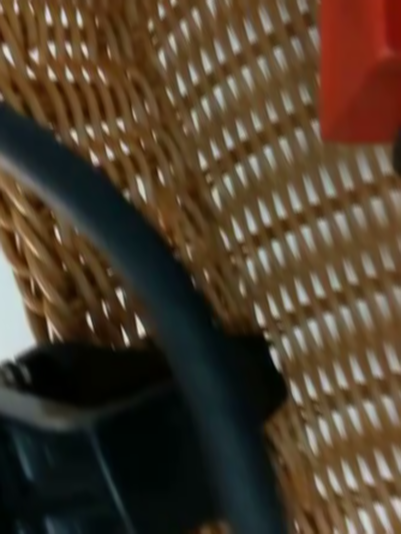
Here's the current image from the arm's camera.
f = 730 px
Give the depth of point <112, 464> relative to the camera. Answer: 10.7 centimeters.
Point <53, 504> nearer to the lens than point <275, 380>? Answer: Yes.
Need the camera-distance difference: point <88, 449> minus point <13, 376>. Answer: -5.7 centimeters.
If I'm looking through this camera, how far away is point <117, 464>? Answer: 10.7 centimeters.
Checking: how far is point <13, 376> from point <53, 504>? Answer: 5.5 centimeters.
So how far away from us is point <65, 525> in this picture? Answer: 11.3 centimeters.
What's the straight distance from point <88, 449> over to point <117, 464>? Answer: 0.5 centimeters.
